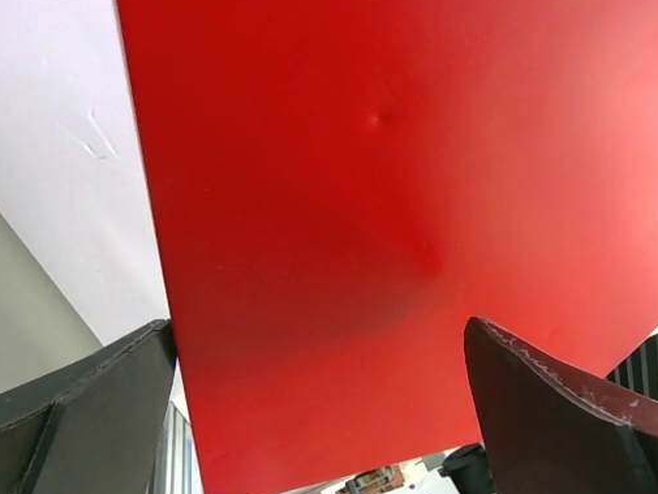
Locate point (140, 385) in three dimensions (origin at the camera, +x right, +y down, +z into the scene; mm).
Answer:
(-44, 32, 117)

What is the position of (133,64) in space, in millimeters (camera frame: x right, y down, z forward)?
(-35, -32, 89)

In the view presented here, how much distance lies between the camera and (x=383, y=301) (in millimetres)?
151

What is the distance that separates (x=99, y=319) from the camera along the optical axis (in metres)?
0.692

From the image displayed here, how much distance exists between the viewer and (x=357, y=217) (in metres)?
0.128

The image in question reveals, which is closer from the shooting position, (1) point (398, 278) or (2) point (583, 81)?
(2) point (583, 81)

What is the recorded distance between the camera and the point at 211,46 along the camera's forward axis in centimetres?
9.2

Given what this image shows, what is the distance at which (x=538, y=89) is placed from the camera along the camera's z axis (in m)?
0.120

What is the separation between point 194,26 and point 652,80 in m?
0.113

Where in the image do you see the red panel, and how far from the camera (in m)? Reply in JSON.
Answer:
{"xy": [413, 210], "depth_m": 0.132}

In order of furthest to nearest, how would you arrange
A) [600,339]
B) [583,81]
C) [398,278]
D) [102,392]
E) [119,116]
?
[119,116] → [600,339] → [398,278] → [583,81] → [102,392]

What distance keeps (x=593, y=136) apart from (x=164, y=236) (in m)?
0.112

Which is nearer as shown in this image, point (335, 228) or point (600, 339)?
point (335, 228)

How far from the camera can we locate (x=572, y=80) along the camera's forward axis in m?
0.122

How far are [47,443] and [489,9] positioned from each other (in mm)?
113

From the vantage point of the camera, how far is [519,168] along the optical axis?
0.134 meters

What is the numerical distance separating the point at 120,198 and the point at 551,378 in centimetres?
64.5

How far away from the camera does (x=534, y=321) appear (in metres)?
0.181
